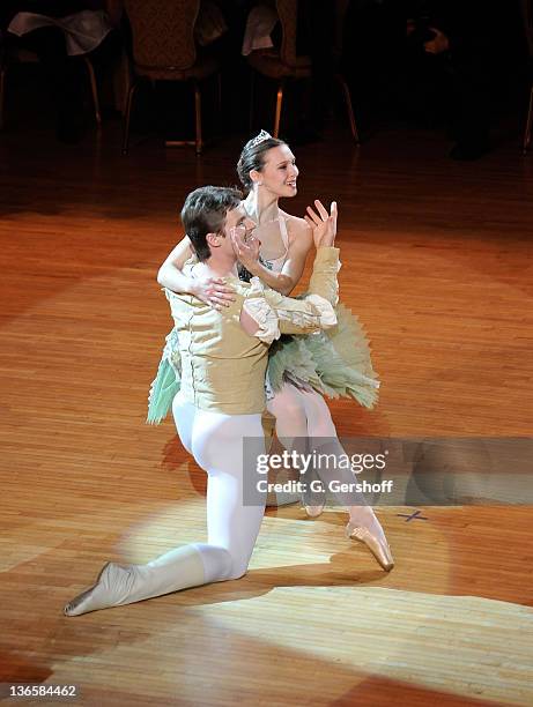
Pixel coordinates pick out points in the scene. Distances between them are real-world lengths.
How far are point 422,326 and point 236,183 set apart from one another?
4.15 m

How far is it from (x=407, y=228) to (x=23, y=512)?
5.99m

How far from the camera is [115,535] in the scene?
761cm

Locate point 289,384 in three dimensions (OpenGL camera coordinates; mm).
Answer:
(66, -87, -7762)

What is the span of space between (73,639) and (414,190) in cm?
858

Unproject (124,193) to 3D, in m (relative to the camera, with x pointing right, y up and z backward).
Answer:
(-0.77, 0.87, -14.73)

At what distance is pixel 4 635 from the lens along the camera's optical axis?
6594 millimetres

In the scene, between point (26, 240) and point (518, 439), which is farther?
point (26, 240)

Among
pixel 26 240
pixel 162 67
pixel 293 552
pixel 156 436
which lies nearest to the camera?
pixel 293 552

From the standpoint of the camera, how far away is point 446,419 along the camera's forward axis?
9133mm

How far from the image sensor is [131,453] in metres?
8.62

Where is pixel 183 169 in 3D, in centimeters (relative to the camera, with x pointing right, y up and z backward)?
(-48, 106, -1568)

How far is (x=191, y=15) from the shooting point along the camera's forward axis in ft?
50.1

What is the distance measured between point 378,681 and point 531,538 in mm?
1444

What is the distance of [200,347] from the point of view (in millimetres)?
7184

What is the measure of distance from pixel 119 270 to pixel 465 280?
1.55 metres

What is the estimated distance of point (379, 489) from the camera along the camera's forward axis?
27.0ft

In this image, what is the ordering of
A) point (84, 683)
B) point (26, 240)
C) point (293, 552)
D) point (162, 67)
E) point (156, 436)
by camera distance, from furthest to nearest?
point (162, 67)
point (26, 240)
point (156, 436)
point (293, 552)
point (84, 683)

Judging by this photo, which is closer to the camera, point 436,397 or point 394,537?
point 394,537

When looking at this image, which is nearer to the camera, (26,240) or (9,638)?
(9,638)

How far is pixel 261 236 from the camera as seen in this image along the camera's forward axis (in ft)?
26.0

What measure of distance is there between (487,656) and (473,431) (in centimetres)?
254

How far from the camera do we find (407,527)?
25.4 feet
